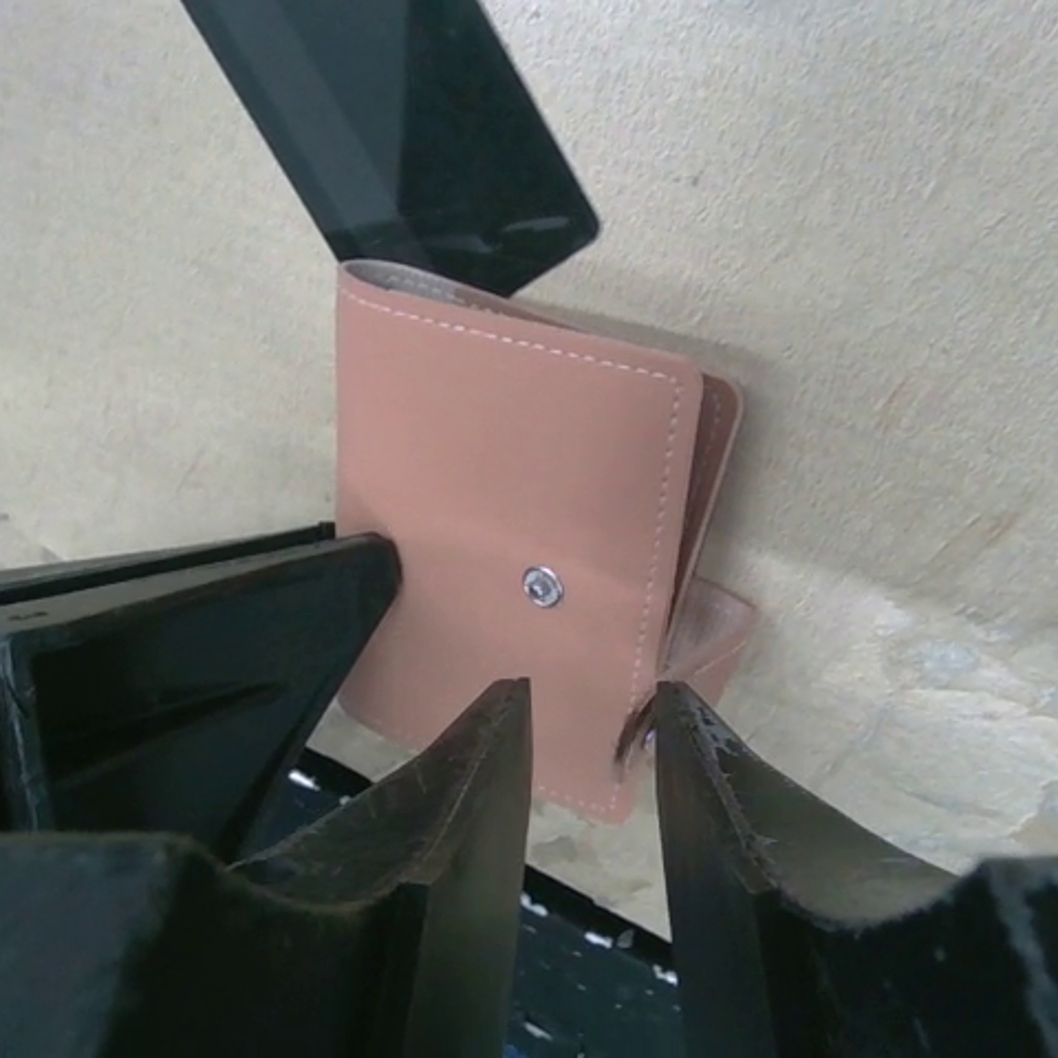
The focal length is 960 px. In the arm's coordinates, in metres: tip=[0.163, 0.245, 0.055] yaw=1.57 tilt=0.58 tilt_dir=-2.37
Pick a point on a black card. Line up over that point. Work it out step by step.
Black card: pixel (400, 133)
Spot straight below the gripper: (665, 621)
Error right in the picture ~ -0.058 m
Error up in the picture ~ 0.083 m
Picture right, in the arm's axes = (cos(yaw), sin(yaw)) = (cos(1.57), sin(1.57)) = (0.001, 1.000)
Picture up, in the arm's axes = (-sin(yaw), cos(yaw)) = (-1.000, 0.001)
Move = error right * picture right + error up * picture up = -0.058 * (0.001, 1.000) + 0.083 * (-1.000, 0.001) = (-0.083, -0.058) m
New position = tip + move = (0.163, 0.245) + (-0.083, -0.058) = (0.080, 0.187) m
Length of the move = sqrt((-0.083)**2 + (-0.058)**2) = 0.101 m
Lined up before the move (within 0.02 m)? 0.101 >= 0.02, so no
